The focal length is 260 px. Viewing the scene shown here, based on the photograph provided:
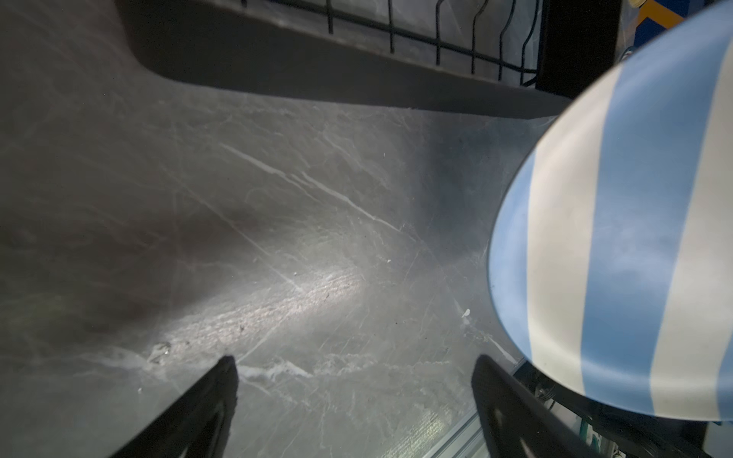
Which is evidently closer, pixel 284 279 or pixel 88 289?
pixel 88 289

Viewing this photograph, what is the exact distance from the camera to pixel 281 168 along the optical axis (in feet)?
0.437

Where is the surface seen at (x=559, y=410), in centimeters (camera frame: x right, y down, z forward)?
(34.3, 29.7, 43.7)

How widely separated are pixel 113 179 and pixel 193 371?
8.7 centimetres

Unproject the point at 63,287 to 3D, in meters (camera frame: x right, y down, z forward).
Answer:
(-0.109, 0.022, 0.095)

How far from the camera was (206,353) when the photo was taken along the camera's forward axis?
126 millimetres

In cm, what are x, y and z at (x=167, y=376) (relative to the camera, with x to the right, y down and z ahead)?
(-8.8, 6.5, 11.8)

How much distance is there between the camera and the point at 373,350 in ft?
0.630

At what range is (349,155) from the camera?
15.4cm

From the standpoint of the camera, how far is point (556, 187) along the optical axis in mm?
119

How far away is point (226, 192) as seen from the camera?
4.75 inches

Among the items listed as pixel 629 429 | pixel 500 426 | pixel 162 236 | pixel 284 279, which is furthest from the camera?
pixel 629 429

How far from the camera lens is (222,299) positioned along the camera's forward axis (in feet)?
0.415

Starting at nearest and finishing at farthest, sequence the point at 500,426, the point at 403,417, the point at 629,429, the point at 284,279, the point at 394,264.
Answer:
the point at 500,426, the point at 284,279, the point at 394,264, the point at 403,417, the point at 629,429

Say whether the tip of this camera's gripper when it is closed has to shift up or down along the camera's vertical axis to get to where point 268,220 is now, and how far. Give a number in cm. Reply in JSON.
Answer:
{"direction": "up", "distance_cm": 5.3}

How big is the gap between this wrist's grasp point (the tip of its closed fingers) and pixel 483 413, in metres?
0.047

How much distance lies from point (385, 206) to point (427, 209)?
4.3cm

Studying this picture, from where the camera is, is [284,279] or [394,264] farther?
[394,264]

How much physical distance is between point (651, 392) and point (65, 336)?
307 millimetres

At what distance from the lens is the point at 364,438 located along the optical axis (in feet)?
0.658

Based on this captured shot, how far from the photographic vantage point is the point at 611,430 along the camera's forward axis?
1.028ft

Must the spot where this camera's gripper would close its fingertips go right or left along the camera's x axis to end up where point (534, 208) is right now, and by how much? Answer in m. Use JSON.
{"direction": "right", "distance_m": 0.085}

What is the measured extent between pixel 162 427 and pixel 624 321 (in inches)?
8.58

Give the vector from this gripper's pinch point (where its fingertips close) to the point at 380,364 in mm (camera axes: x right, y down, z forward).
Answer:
(17, 51, 103)

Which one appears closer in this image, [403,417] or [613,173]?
[613,173]

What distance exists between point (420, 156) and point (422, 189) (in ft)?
0.075

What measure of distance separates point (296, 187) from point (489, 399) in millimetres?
121
